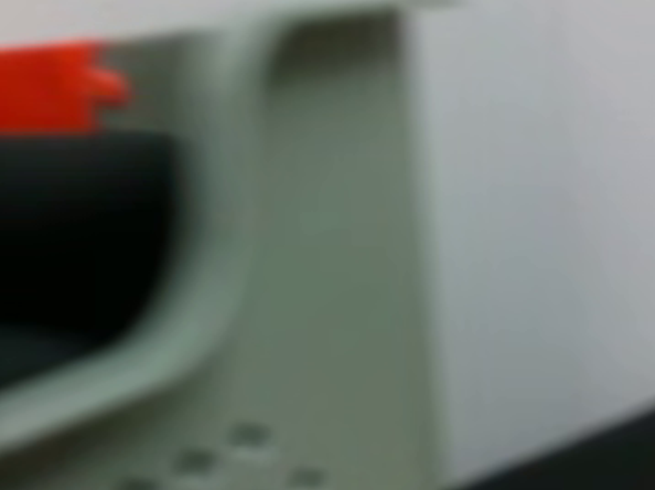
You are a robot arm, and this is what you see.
**What's the depth to the spot at pixel <509, 330>? Tell me briefly.**
Looks like 613 millimeters.

**What distance separates the spot at pixel <509, 330> from the spot at pixel <487, 445>? Tell me briefly.**
approx 65 millimeters

**What distance separates the plain pale wall seen at <639, 138> from the camera? Tell me briefly.**
Its depth is about 650 millimeters.

**Distance from camera to the spot at pixel <522, 95> minus distance to the spot at pixel <10, 0>: what is it? Tell me briefly.**
The spot at pixel <522, 95> is 168 millimeters farther back.

